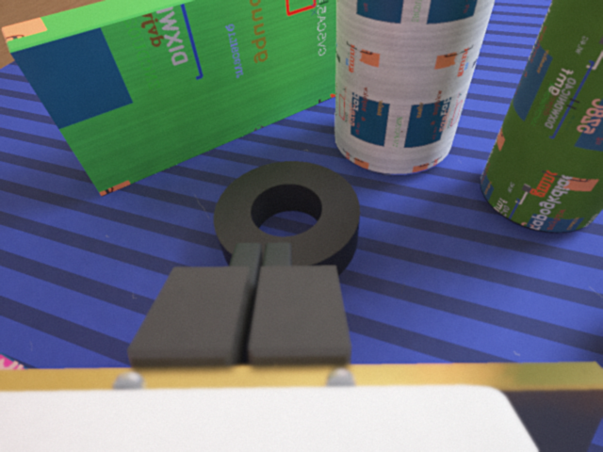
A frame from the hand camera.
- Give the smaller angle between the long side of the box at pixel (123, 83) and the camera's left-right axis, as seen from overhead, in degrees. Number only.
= 34
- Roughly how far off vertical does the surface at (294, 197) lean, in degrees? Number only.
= 0
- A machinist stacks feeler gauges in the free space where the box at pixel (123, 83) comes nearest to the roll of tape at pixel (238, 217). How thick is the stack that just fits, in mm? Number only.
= 51
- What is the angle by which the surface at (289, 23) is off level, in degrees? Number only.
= 90
